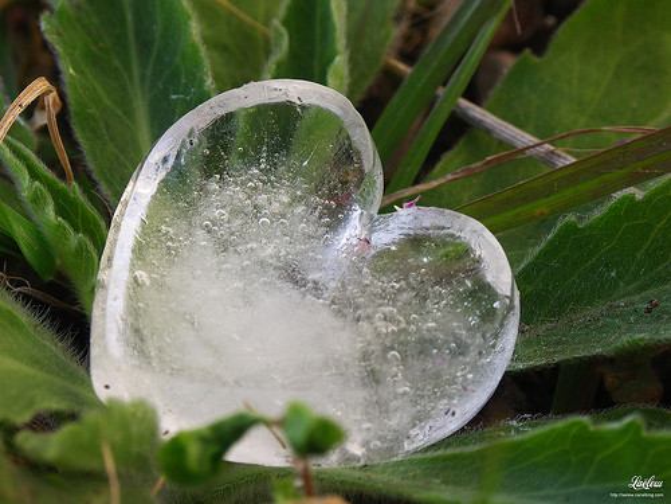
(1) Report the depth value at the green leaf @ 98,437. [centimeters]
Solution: 8.2 centimeters
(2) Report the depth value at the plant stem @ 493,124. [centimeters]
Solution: 13.1 centimeters
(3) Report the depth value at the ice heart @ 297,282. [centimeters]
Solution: 9.6 centimeters
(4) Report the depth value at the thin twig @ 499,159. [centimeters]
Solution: 12.3 centimeters
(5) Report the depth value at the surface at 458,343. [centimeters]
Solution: 9.4 centimeters
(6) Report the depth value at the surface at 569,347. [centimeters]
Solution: 10.5 centimeters
